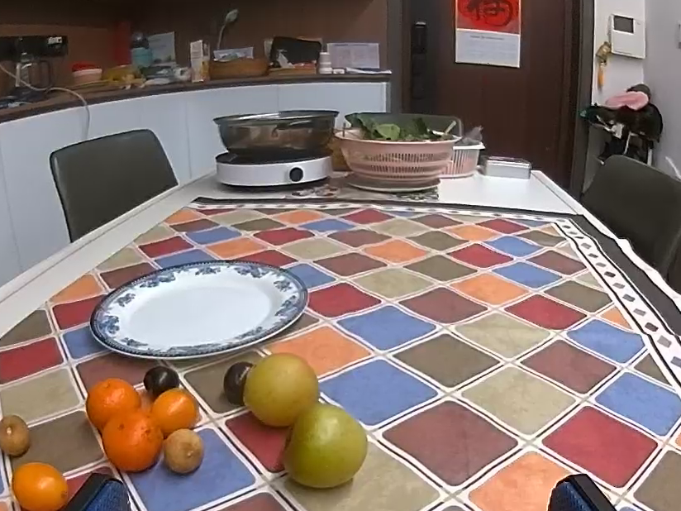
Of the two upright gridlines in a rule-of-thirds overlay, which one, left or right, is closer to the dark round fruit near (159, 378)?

left

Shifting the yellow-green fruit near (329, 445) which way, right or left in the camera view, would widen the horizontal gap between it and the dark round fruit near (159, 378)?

right

